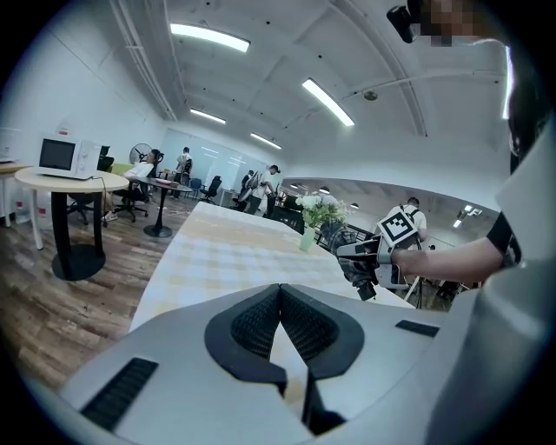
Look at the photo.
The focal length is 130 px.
**Question:** Give the depth of the spot at (236, 154) relative to the camera.
**Answer:** 15.8 ft

**Question:** The spot at (216, 183) vs the spot at (207, 276): how much deeper into the scene is the first?
**Answer:** 14.3 ft

**Question:** Say the depth of the spot at (328, 140).
**Answer:** 13.3 ft

**Question:** Distance of the spot at (209, 294) from the lens?
**Answer:** 0.7 ft

**Question:** Less than 20 ft from the camera: is that where the spot at (197, 134) is? Return a boolean.
**Answer:** True

**Question:** Let me know the depth of the spot at (215, 156).
**Answer:** 14.9 ft

**Question:** how far is it the spot at (328, 140) to the spot at (209, 294)
**Answer:** 17.2 ft

